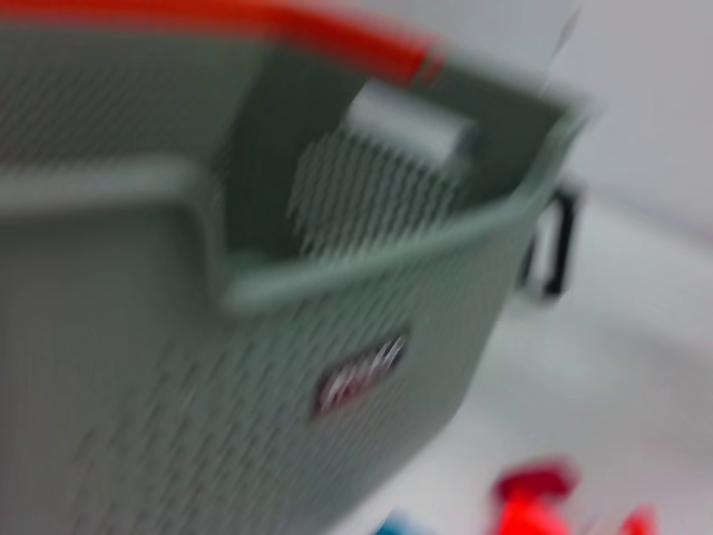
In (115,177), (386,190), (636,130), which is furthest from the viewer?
(636,130)

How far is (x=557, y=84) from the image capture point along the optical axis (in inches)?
36.33

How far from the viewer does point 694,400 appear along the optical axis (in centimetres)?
51.7

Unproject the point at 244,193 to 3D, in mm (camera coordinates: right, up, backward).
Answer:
(-79, 60, -514)

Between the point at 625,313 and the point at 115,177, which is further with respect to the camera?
the point at 625,313

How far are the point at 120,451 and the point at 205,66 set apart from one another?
1.046 feet

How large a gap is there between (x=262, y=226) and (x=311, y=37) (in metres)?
0.14

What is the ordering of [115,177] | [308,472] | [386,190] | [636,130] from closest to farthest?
[115,177] → [308,472] → [386,190] → [636,130]

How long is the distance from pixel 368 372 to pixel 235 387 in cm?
7.6

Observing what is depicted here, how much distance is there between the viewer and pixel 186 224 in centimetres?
16.0

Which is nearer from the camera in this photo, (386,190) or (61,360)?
(61,360)

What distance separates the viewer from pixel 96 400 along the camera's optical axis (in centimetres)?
17.7

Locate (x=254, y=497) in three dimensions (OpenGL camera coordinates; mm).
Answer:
(-36, -85, -258)

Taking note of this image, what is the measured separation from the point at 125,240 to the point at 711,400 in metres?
0.50

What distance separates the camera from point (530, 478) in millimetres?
383

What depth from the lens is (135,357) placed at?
0.18m

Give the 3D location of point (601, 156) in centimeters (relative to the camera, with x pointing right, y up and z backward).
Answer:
(33.8, 15.5, -91.7)

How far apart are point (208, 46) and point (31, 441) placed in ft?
1.10

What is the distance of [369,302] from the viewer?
25.3 centimetres

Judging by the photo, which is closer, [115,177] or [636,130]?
[115,177]

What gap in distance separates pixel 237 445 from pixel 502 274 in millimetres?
184

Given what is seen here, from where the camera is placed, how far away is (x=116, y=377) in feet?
0.58

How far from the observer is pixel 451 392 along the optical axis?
38.2 centimetres
